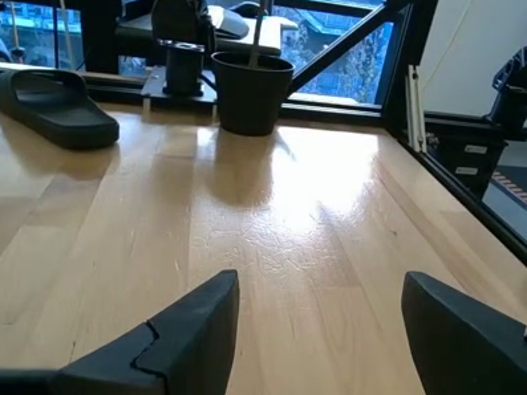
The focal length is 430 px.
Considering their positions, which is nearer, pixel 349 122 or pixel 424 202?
pixel 424 202

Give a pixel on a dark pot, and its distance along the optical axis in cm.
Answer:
(252, 93), 60.9 cm

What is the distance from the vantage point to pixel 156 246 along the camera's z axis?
37.0 centimetres

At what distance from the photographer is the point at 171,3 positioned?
23.97 inches

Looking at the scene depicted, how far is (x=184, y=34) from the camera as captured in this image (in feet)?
2.10

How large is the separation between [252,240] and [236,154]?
20.5cm

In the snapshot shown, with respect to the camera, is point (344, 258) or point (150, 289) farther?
point (344, 258)

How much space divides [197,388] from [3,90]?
626 mm

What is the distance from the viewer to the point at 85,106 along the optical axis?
585 mm

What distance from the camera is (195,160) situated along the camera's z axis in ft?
1.78

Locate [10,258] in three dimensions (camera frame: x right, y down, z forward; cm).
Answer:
(-19.1, 4.7, 33.0)

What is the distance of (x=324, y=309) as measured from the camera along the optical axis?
322 mm

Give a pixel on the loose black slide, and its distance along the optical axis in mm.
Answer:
(54, 105), 573 mm

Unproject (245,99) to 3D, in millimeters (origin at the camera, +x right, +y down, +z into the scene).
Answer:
(-26, -137, 615)

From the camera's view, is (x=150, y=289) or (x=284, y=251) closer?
(x=150, y=289)

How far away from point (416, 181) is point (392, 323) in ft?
1.00

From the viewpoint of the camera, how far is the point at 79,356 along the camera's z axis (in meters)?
0.26

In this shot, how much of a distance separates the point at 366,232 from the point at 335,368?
0.620 ft

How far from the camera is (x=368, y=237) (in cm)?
42.7
